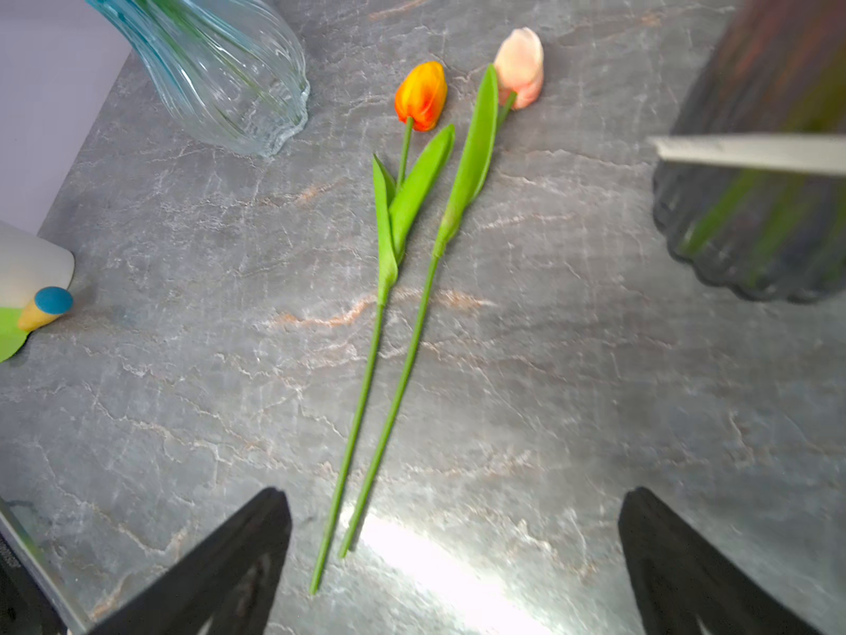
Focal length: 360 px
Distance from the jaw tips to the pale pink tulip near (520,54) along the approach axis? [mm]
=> 204 mm.
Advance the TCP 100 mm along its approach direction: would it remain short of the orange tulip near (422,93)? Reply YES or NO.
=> YES.
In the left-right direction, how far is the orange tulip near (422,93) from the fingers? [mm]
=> Left 22 mm.
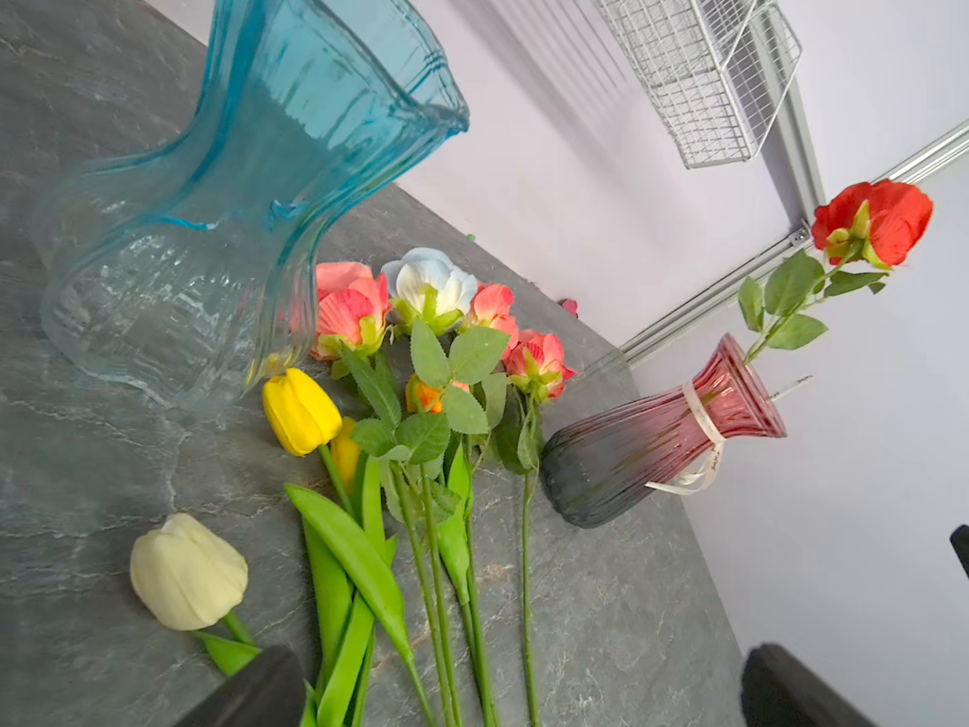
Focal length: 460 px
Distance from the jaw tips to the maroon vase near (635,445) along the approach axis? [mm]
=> 317 mm.
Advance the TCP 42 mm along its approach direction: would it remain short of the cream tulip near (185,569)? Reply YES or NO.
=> YES.
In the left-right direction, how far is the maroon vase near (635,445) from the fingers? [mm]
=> Right 115 mm.
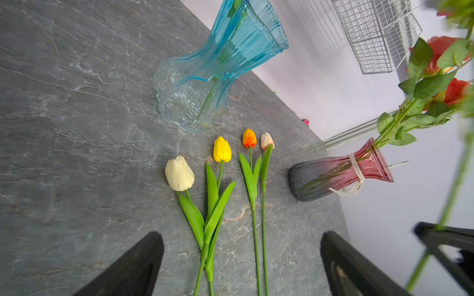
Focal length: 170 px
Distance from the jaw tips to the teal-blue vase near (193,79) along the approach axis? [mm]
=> 168 mm.
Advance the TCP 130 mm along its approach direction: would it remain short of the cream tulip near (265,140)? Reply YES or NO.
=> YES.
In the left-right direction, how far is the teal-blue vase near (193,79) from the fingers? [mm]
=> Left 59 mm.
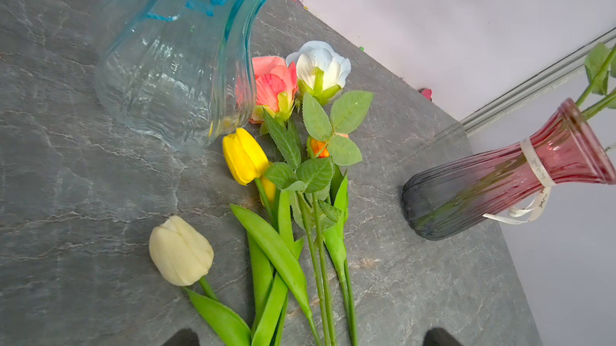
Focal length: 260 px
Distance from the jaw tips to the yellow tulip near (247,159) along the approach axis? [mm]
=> 144 mm.
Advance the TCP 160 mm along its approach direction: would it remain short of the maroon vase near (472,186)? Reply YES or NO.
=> YES.
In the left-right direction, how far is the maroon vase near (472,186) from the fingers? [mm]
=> Right 222 mm.
